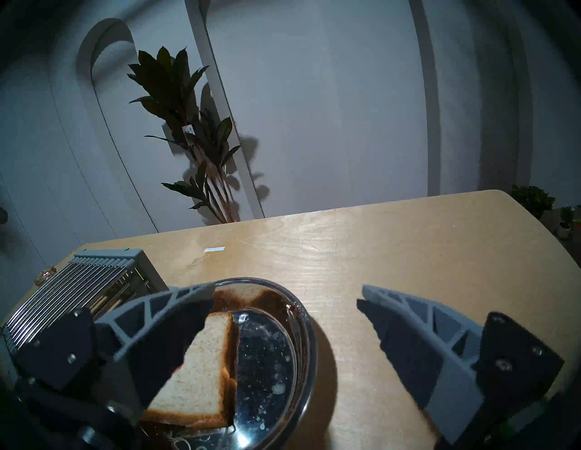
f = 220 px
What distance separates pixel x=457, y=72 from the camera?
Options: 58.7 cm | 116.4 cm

116.4 cm

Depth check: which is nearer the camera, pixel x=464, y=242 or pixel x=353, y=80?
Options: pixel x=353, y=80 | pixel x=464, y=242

pixel x=464, y=242

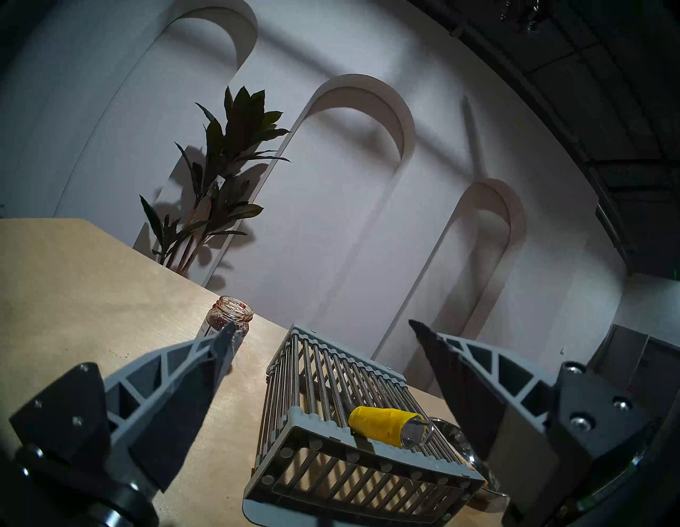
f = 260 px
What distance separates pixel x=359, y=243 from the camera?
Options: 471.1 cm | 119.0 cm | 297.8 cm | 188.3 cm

188.3 cm

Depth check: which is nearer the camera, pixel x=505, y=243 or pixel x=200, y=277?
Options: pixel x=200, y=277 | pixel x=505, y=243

pixel x=200, y=277

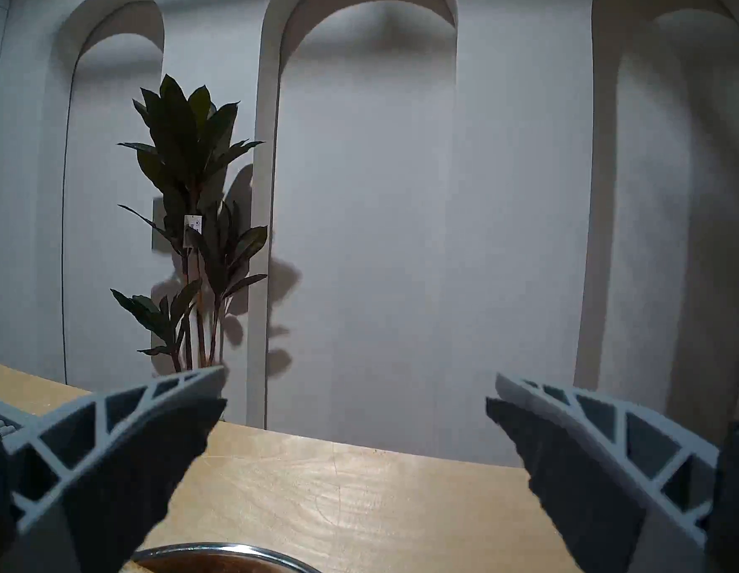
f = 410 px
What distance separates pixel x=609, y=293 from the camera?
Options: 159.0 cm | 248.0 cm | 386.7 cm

159.0 cm

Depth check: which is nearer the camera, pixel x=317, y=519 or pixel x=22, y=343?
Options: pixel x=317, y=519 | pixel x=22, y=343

pixel x=317, y=519

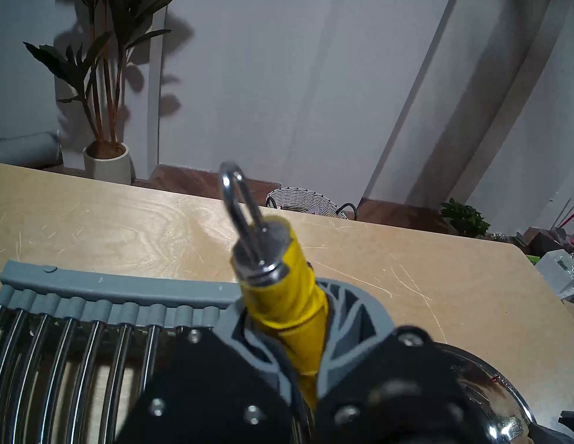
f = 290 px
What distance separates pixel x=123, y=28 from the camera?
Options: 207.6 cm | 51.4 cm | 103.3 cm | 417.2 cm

103.3 cm

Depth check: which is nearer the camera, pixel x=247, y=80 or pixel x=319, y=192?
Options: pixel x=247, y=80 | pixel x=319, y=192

pixel x=247, y=80

